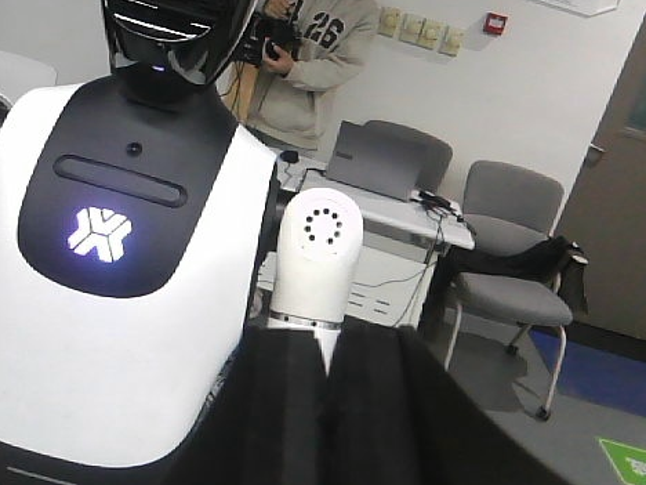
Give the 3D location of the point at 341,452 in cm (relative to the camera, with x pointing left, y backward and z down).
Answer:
(-0.2, -8.9, 2.7)

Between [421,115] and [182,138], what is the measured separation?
282.0cm

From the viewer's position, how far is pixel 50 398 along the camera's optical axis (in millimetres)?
699

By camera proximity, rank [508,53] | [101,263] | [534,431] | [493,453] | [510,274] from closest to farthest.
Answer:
1. [493,453]
2. [101,263]
3. [534,431]
4. [510,274]
5. [508,53]

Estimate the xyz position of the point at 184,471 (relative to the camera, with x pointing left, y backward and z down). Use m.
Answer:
(0.017, -0.086, 0.028)

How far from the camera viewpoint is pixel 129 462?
731 millimetres

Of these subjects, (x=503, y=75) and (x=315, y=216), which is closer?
(x=315, y=216)

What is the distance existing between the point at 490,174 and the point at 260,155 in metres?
2.45

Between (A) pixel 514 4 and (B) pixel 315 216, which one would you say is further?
(A) pixel 514 4

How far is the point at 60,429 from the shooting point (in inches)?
27.86

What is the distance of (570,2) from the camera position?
3.23 m

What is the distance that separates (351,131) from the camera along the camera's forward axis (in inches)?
92.50

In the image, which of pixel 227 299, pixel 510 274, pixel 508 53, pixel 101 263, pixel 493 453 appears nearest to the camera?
pixel 493 453

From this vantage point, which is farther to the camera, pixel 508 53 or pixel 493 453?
pixel 508 53

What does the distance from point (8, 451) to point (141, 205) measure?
0.29m

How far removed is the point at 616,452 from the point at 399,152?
1516 mm

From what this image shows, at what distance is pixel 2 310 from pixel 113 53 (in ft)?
0.91

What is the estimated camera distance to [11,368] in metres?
0.70

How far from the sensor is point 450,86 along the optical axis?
11.017ft

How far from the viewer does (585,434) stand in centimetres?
285.4

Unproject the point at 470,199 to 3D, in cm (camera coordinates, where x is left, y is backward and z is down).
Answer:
(-66.3, -307.2, -19.3)

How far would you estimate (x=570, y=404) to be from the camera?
3076 millimetres

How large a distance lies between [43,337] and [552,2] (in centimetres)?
315.7
